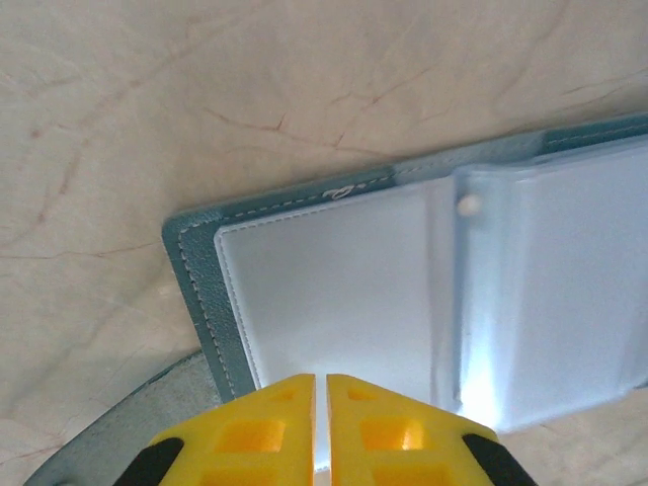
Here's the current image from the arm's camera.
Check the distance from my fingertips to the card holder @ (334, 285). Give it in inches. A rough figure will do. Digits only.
1
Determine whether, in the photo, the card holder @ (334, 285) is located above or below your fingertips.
above
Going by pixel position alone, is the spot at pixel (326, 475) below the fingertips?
yes
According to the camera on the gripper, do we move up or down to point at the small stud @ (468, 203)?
up
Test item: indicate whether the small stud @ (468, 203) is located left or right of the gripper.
right
